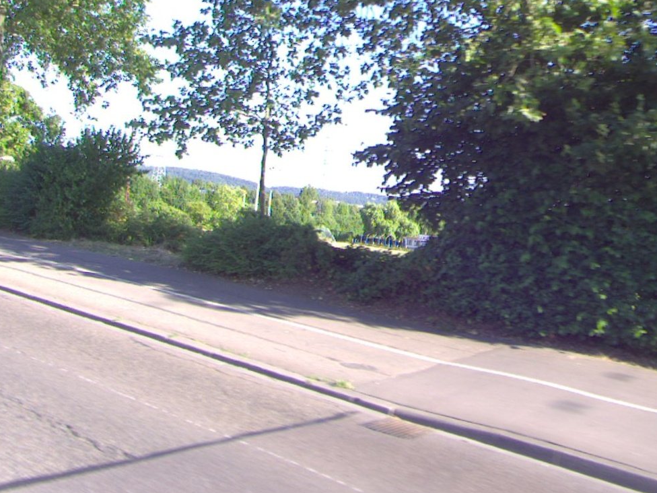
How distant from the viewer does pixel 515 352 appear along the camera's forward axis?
8731mm

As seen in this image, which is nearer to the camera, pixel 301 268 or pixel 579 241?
pixel 579 241

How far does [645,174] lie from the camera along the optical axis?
8752 millimetres

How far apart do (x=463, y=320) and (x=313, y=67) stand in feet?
21.4

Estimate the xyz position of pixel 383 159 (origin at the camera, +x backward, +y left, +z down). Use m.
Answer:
(-11.86, -1.01, -1.50)

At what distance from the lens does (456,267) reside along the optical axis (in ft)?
39.1

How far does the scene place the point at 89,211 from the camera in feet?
61.5

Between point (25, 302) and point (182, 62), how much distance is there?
601cm

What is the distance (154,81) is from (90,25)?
353 centimetres

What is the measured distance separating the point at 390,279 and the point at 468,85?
351cm

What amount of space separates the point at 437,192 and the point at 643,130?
417 cm

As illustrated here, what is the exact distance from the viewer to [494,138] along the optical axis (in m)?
9.47

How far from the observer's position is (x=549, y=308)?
9.28m

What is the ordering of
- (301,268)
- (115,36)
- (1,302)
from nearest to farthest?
(1,302)
(301,268)
(115,36)

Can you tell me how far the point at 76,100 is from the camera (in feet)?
86.7

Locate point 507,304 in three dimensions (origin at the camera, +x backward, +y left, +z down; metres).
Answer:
(-9.74, -2.70, 0.85)

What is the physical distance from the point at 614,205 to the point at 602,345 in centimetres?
192

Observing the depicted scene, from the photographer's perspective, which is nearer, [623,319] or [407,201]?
[623,319]

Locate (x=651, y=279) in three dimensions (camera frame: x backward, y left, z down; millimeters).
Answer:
(-8377, -4298, 432)

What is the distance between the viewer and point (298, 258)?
1335 centimetres

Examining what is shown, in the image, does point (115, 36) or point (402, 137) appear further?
point (115, 36)

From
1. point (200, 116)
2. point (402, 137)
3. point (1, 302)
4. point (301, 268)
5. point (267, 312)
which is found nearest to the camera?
point (1, 302)

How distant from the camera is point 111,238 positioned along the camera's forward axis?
1939 cm
